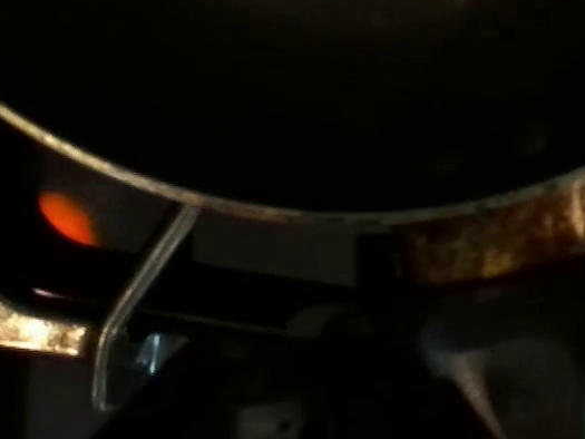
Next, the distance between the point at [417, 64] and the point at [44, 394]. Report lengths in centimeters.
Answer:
Roughly 17.0 centimeters.
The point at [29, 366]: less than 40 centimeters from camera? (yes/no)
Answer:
Yes.
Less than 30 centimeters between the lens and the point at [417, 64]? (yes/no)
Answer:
Yes.
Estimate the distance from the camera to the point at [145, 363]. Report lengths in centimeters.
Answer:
Roughly 22.8 centimeters.
